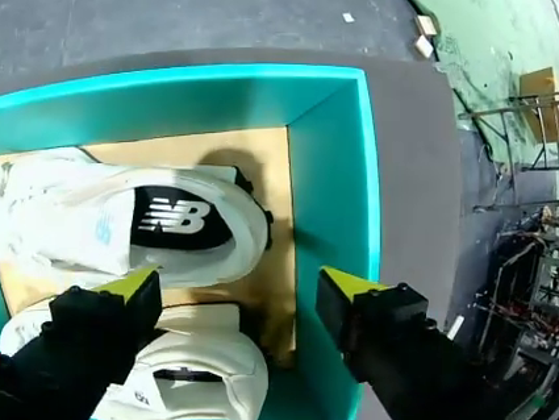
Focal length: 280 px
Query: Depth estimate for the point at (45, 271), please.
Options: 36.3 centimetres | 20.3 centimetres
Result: 20.3 centimetres
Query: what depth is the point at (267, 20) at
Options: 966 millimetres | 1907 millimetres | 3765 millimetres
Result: 966 millimetres
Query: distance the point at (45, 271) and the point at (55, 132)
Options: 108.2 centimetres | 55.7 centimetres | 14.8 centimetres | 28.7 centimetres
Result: 14.8 centimetres
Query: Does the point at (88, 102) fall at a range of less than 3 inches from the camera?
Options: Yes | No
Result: No
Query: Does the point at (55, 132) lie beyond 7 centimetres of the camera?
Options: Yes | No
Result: Yes
